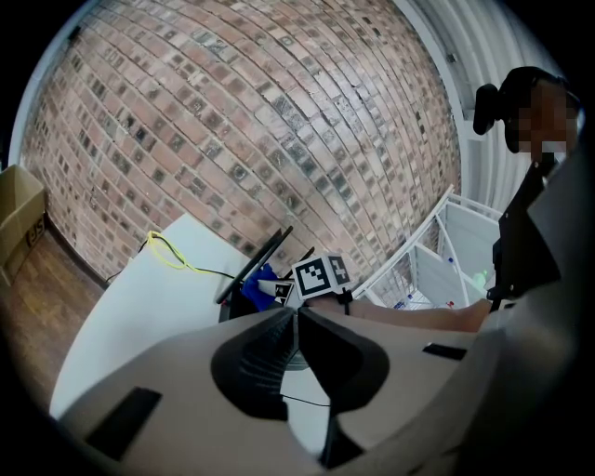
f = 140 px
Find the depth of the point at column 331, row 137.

It's 42.2 cm away.

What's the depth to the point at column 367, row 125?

Its depth is about 42.9 cm.

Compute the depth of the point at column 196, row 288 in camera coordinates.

It's about 24.9 cm away.

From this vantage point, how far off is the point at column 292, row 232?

Roughly 54.2 cm.

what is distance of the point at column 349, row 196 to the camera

Roughly 54.4 cm from the viewpoint.

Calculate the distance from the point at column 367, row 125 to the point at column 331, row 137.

My estimate is 17.9 cm.

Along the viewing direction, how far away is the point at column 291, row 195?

47.8 cm, roughly.

